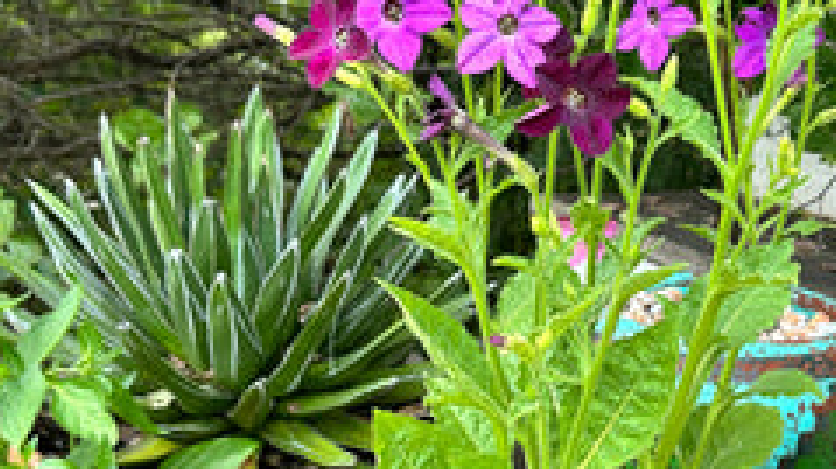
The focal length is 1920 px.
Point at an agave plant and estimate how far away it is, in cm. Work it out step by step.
Position in the image: (239, 295)
Opposite edges: (103, 120), (365, 449)
Span in pixels = √((365 − 103)² + (449 − 120)²) = 421 px
True span ≈ 29.8 cm
Depth = focal length × true span ÷ span in pixels = 1920 × 29.8 ÷ 421 = 135.9 cm
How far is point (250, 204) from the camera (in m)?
1.441
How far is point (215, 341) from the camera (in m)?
1.288
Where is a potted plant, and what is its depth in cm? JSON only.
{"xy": [547, 397], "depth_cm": 100.1}
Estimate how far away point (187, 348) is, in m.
1.307
